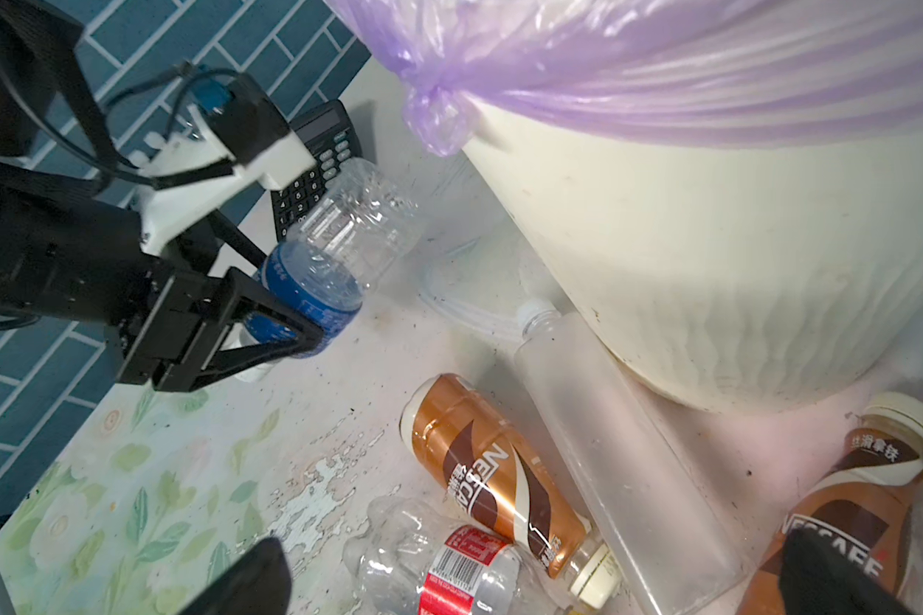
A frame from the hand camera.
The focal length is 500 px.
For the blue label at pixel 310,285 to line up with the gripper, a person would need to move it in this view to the right.
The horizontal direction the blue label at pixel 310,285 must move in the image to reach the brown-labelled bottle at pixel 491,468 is right.
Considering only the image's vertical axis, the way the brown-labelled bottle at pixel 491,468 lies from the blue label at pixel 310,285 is down.
